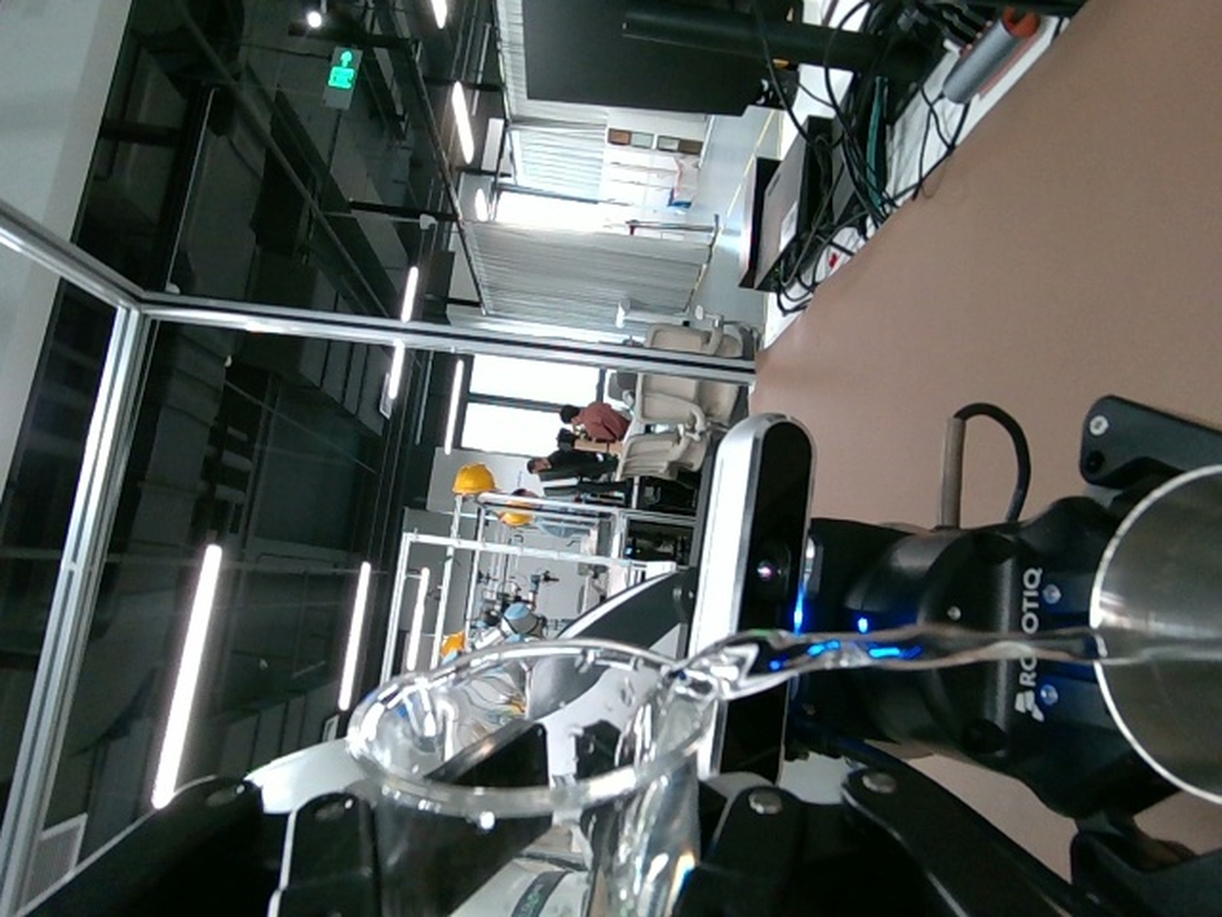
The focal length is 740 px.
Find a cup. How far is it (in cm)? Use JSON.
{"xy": [575, 736], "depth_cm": 13.6}
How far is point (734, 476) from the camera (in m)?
0.19
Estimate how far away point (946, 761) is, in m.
0.56
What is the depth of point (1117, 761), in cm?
16.1
